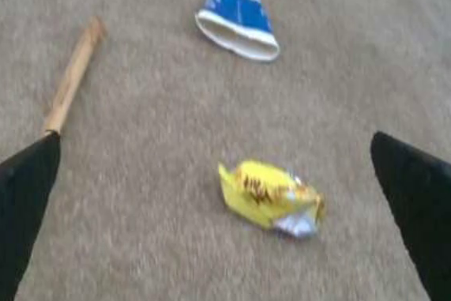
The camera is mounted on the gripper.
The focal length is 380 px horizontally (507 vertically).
Give me a length estimate for the yellow wrapper. Use a full sentence. Answer: The estimated length of the yellow wrapper is 10cm.
Can you tell how far the yellow wrapper is from the camera? Use a full sentence. Answer: The picture puts the yellow wrapper at a depth of 35cm.
